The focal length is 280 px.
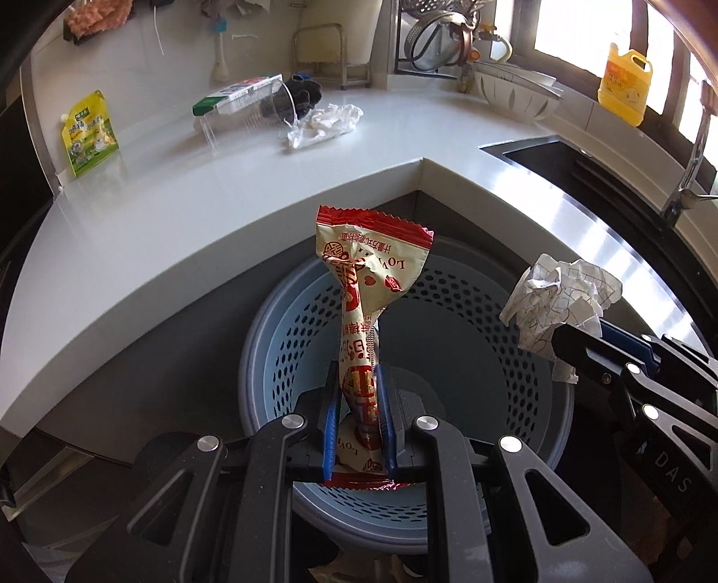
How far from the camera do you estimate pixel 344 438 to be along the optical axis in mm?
93

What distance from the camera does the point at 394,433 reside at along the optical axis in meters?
0.08

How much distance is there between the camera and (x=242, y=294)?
20.5cm

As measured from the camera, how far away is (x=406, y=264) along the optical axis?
0.333 feet

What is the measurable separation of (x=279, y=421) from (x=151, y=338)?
15.1 cm

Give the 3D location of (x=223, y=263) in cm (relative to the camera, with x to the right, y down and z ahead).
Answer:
(-9.1, -2.5, 16.9)

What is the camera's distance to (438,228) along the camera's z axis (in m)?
0.28

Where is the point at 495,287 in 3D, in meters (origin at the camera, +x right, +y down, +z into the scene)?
(0.133, -0.012, 0.247)

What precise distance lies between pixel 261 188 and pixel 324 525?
0.24 meters

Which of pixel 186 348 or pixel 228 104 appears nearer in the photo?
pixel 186 348

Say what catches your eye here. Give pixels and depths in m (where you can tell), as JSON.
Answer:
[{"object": "white counter", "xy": [224, 193], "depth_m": 0.187}, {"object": "yellow-green pouch", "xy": [89, 132]}, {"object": "dark cloth", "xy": [307, 92], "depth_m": 0.258}, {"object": "crumpled white tissue", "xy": [325, 123], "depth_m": 0.249}, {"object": "blue perforated bin", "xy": [471, 314], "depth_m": 0.293}]

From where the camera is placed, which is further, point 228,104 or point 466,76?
point 466,76

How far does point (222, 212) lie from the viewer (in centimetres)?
17.1

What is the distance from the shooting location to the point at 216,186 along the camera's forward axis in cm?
19.6

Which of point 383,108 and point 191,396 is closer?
point 191,396

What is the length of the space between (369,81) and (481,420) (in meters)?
0.69

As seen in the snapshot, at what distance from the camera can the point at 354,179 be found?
199 millimetres

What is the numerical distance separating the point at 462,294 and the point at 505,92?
1.487 ft
